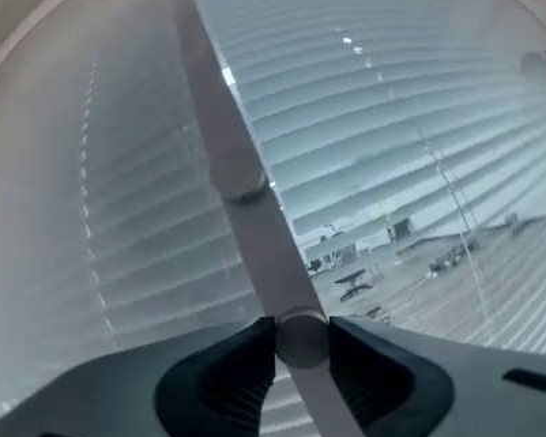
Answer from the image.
Q1. I'd like to know which is nearer the camera: the spot at pixel column 278, row 159 or the spot at pixel column 221, row 187.
A1. the spot at pixel column 221, row 187

Q2. How far apart are the spot at pixel column 237, row 339 and the spot at pixel column 358, row 335 in real space, point to point (centimeters)? No need to be exact. Write numbers in words.
A2. five centimetres

Q3. Less than 5.1 centimetres between the lens and the spot at pixel column 328, row 346? Yes or no?
A3. no

